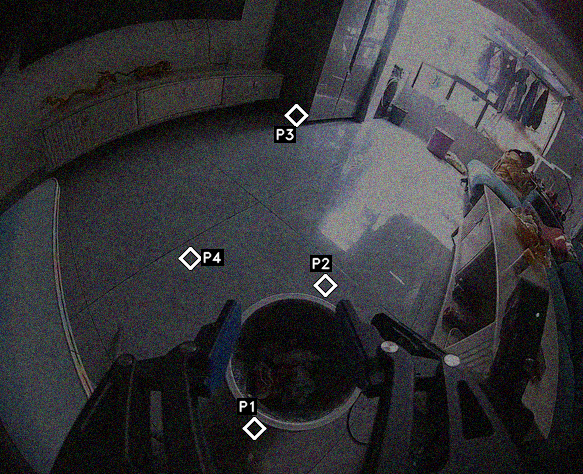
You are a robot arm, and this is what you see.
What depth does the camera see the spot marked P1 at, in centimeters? Approx. 43.1 centimeters.
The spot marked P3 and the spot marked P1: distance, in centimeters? Approx. 202.6 centimeters.
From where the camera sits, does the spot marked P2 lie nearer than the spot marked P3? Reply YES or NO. YES.
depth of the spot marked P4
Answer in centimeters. Approx. 71.0 centimeters.
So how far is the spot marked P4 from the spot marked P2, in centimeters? Approx. 47.8 centimeters.
